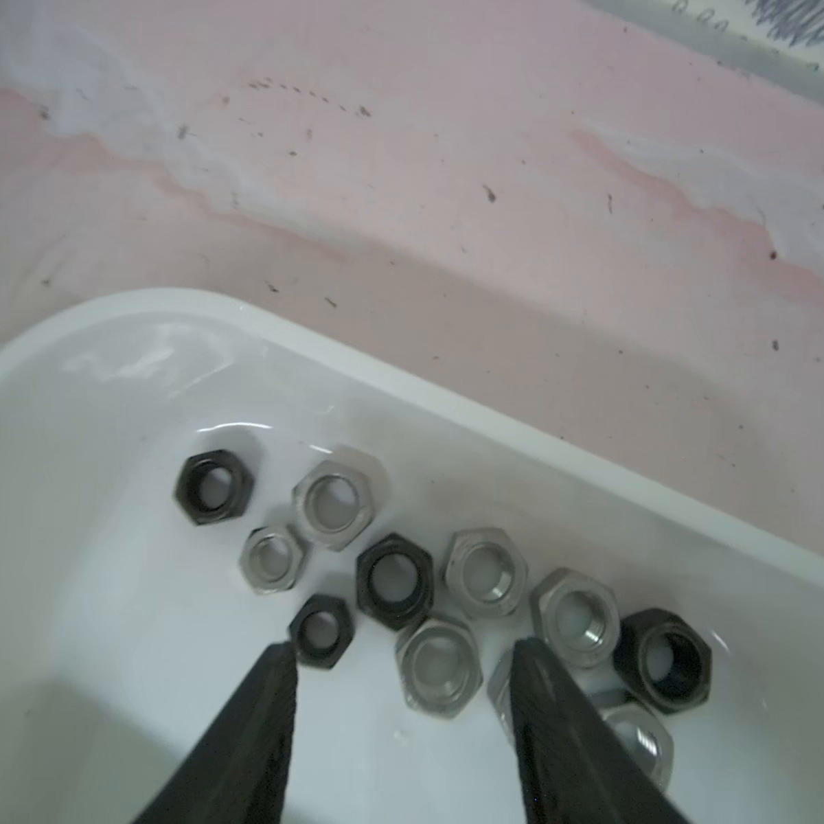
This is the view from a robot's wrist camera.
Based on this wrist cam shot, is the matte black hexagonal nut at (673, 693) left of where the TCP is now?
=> Nope.
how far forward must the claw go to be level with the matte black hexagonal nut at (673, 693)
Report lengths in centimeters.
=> 2.5 centimeters.
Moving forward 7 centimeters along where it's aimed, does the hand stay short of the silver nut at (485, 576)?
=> Nope.
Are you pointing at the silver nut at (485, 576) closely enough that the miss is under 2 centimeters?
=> Nope.
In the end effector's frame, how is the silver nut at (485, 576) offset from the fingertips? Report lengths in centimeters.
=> Right by 2.7 centimeters, then down by 2.6 centimeters, then forward by 5.0 centimeters.
